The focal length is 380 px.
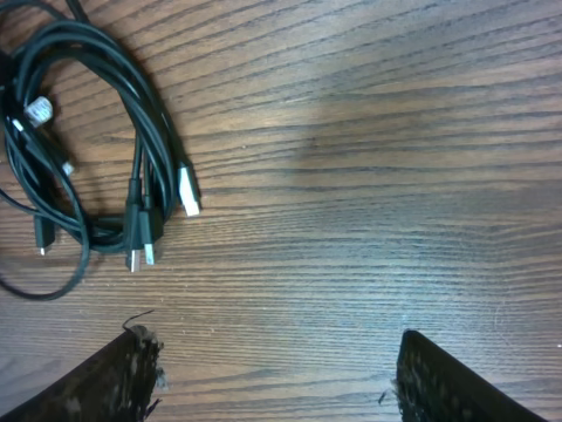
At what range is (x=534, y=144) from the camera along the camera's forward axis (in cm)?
16.5

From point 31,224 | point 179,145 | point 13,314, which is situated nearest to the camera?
point 179,145

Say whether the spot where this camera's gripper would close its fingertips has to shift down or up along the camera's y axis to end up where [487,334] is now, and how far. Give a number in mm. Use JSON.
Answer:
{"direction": "down", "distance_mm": 32}

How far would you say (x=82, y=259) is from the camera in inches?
9.56

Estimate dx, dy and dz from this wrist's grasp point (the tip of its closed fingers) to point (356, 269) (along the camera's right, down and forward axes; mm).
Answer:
(41, -3, 113)

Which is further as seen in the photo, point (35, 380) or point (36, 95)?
point (35, 380)

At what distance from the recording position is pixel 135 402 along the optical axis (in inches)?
3.14

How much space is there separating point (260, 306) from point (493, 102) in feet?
0.538

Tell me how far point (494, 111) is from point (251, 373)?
21.0 cm

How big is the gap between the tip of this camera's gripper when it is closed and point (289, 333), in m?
0.145

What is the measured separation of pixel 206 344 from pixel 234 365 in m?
0.024

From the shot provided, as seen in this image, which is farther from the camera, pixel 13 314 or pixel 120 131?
pixel 13 314

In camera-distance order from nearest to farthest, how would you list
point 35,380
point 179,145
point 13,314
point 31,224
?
1. point 179,145
2. point 31,224
3. point 13,314
4. point 35,380

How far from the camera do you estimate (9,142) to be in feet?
0.714

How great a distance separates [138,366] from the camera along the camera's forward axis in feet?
0.259

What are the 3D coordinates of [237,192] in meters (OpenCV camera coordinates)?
(-0.024, -0.010, 0.210)

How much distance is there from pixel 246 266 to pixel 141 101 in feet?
0.352

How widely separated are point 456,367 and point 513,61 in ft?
0.458

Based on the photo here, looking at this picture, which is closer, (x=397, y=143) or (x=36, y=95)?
(x=397, y=143)

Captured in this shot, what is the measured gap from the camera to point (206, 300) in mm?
242

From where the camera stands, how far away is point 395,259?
0.657ft

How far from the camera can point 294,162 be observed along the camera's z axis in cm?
19.6

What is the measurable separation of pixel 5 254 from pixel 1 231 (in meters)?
0.019

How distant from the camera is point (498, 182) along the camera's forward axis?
0.174m

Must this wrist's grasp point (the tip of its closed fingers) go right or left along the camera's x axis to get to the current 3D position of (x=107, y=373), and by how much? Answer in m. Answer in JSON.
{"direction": "left", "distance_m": 0.032}

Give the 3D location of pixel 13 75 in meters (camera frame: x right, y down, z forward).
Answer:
(-0.145, -0.074, 0.205)

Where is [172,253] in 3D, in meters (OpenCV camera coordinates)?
(-0.067, 0.026, 0.236)
